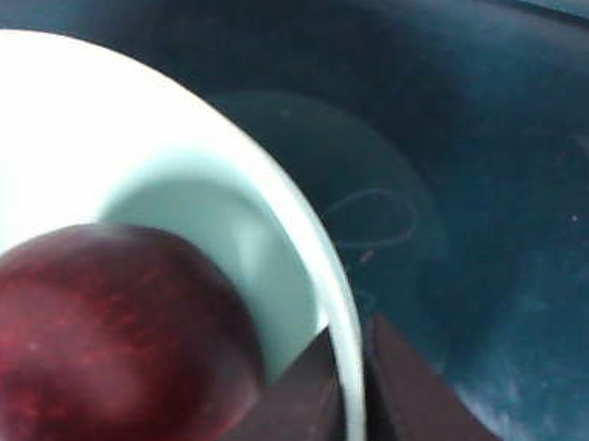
Guess how far the plum at pixel (64, 378) is from the lens.
Answer: 113 mm
Judging by depth only, is pixel (193, 270) nearer to the viewer than pixel (445, 406)?
Answer: No
The plum at pixel (64, 378) to pixel (367, 309), how far?
Answer: 67 mm
How far away from the viewer does pixel (177, 345) sit?
Answer: 123 mm
Pixel (367, 309) and pixel (10, 388): which of them is farther from the lens?
Answer: Pixel (367, 309)
